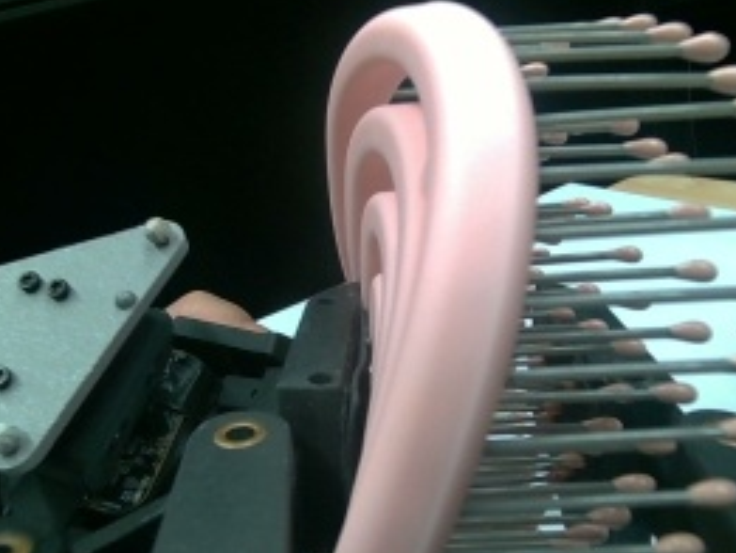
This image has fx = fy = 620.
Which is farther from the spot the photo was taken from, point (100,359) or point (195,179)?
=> Point (195,179).
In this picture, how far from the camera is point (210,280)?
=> 1.177 m.
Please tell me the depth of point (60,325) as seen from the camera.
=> 0.135 m.
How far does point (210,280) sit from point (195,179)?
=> 0.191 m.
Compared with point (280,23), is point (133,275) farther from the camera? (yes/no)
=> No.
